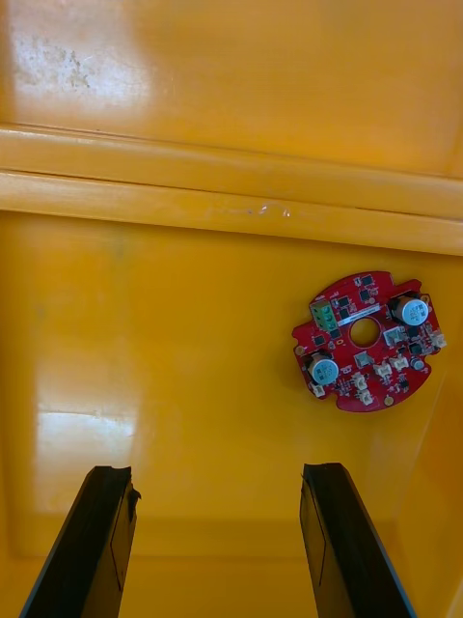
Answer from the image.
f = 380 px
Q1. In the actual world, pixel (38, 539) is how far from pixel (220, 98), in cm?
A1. I get 33.1 cm.

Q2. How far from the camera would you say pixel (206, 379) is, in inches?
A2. Around 9.8 in.

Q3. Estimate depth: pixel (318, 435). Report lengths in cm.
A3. Roughly 27.0 cm.

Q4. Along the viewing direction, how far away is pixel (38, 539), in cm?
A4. It's 28.4 cm away.

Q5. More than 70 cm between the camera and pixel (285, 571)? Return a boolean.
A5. false

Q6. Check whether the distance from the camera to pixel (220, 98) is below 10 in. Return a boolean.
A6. true

